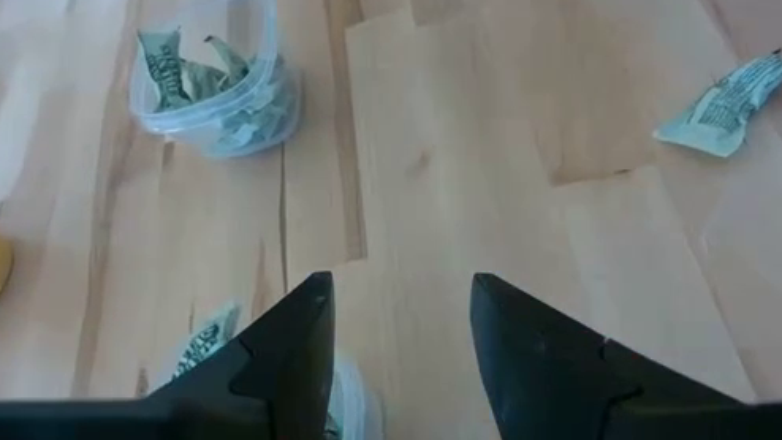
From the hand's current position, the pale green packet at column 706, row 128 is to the right.
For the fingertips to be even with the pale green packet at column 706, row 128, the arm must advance 10.9 centimeters.
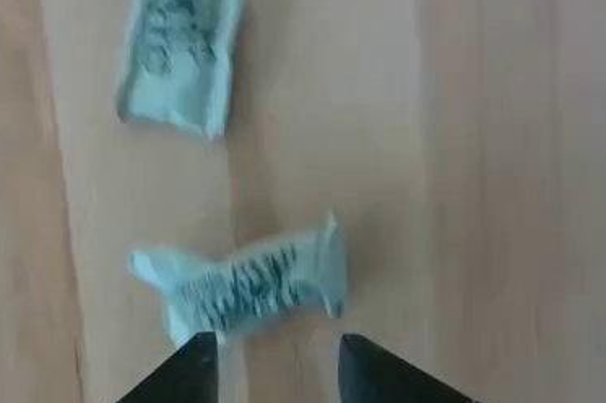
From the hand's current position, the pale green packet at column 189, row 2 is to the left.
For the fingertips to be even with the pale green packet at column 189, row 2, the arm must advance 3.6 centimeters.
